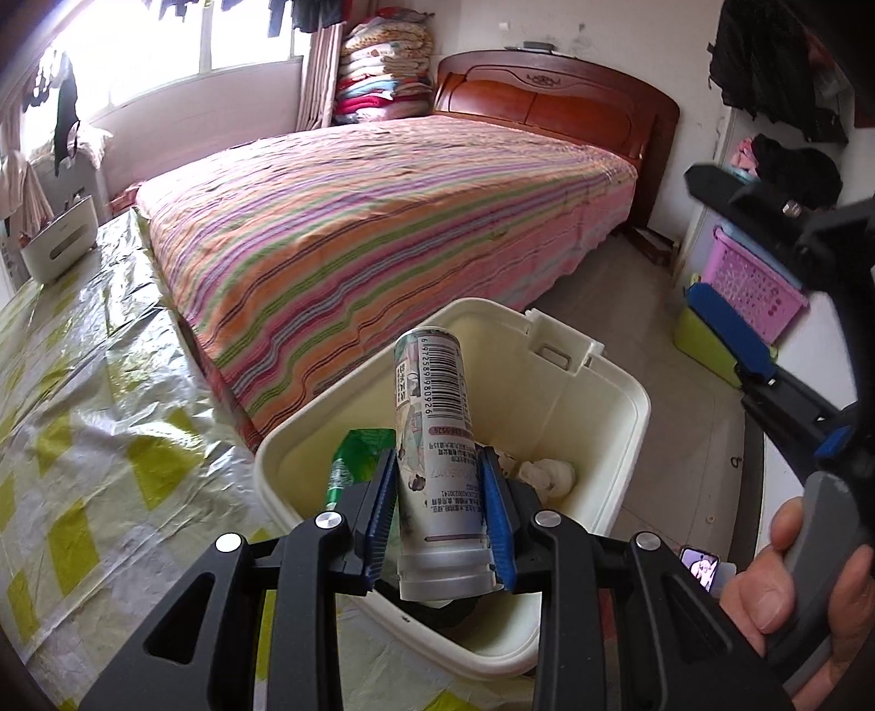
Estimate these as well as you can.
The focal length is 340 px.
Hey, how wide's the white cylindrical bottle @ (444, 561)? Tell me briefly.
Best guess: 26mm.
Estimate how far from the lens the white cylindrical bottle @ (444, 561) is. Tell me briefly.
The camera is 91mm from the white cylindrical bottle @ (444, 561).
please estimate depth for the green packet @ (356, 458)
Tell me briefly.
I'd estimate 174mm.
